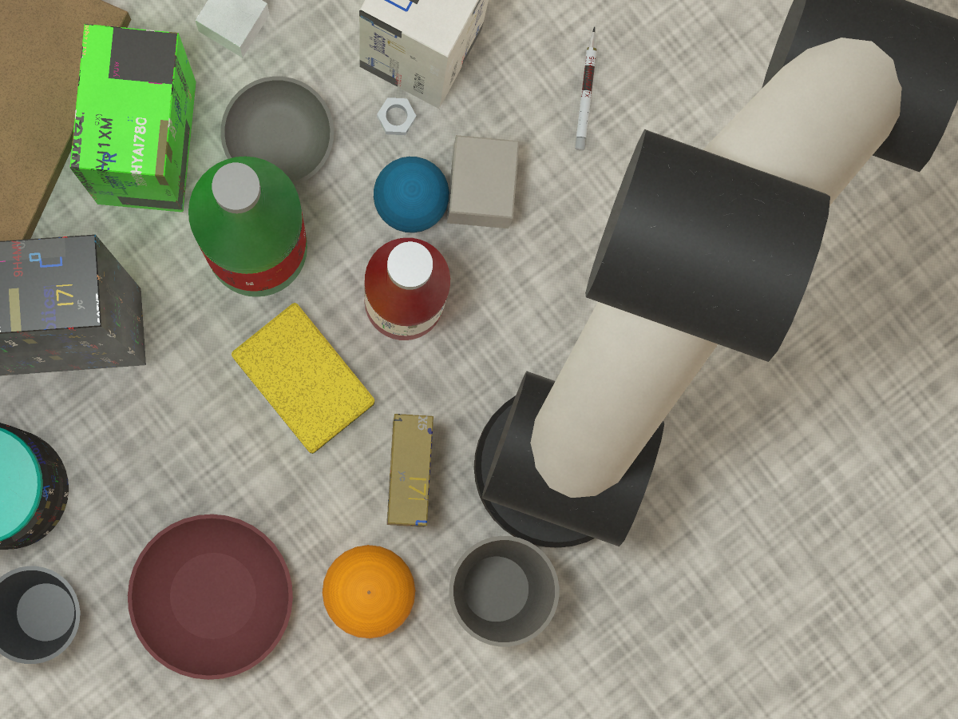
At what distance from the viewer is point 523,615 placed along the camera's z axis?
1.779 meters

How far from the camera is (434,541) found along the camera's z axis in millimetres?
1806

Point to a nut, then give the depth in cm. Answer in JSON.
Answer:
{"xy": [400, 105], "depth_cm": 181.8}

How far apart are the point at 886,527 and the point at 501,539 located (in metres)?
0.316

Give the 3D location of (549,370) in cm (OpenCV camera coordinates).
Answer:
(5.3, 0.8, 182.0)

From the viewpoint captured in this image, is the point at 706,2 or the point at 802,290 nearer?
the point at 802,290

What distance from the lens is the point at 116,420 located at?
1.801 meters

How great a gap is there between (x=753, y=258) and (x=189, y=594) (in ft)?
2.382

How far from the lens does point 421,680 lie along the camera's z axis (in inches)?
70.74

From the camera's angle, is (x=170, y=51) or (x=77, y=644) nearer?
(x=170, y=51)

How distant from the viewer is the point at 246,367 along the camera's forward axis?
70.22 inches

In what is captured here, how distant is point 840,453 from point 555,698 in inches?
11.18

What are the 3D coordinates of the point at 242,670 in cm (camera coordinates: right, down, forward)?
(-17.2, 22.6, 175.4)

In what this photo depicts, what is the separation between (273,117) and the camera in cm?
182.1

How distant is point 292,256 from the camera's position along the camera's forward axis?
1.692 metres

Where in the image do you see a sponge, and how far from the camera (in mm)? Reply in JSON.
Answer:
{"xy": [302, 378], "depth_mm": 1785}

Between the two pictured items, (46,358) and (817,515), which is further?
(817,515)

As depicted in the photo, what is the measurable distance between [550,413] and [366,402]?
29.1cm

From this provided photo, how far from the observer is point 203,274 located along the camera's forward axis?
5.949 feet
